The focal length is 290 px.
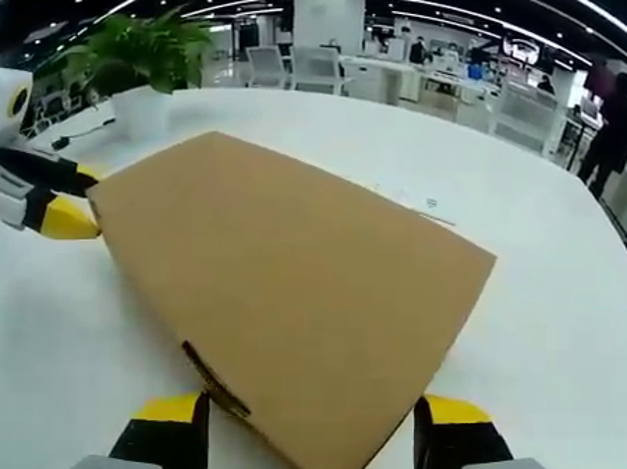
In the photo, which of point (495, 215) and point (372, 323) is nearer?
point (372, 323)

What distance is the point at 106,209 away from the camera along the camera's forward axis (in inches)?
7.18

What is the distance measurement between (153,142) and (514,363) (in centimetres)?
71.8

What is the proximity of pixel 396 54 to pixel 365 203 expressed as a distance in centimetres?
545.8

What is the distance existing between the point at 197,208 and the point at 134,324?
125mm

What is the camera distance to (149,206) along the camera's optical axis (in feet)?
0.587

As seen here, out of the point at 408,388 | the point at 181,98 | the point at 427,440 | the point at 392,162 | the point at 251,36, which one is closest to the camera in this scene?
the point at 427,440

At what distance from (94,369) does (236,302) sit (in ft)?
0.551

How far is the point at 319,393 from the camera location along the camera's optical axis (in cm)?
9.2

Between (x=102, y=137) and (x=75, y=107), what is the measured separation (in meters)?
5.703

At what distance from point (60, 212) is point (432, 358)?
24.2cm

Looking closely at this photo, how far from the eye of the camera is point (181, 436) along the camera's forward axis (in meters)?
0.067

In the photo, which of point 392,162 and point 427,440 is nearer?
point 427,440

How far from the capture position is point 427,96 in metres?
4.785

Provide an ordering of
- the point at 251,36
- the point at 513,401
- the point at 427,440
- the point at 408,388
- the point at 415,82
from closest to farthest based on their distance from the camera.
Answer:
the point at 427,440, the point at 408,388, the point at 513,401, the point at 415,82, the point at 251,36

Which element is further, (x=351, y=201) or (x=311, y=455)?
(x=351, y=201)

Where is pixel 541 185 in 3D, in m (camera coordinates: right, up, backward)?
(0.507, 0.125, -0.506)

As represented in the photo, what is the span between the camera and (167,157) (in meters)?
0.241

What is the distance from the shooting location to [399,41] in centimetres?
418.9

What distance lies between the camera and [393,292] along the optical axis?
0.127 m

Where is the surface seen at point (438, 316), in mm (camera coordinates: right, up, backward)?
(55, -35, -117)

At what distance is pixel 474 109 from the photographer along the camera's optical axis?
2.236m

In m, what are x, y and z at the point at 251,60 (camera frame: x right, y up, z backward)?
(-0.620, 1.858, -2.664)
